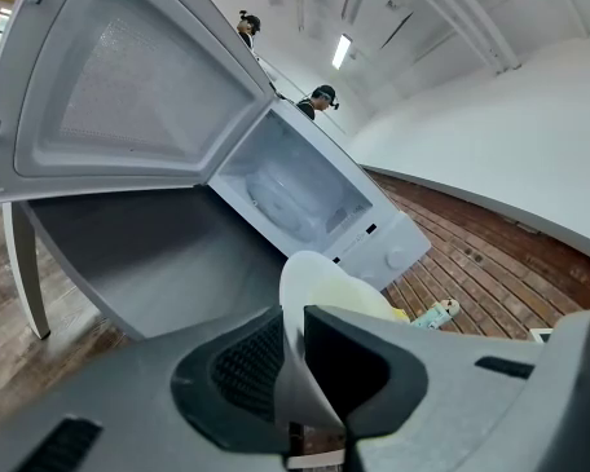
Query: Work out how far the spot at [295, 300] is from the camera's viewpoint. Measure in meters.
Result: 0.127 meters.
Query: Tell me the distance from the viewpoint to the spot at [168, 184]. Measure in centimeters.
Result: 28.0 centimeters.
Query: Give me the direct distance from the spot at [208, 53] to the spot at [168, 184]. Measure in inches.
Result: 8.2 inches.
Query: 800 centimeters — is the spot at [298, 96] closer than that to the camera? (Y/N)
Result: Y.
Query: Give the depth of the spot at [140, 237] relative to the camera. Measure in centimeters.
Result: 20.2 centimeters.
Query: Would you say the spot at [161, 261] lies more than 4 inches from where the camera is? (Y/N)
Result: Y.
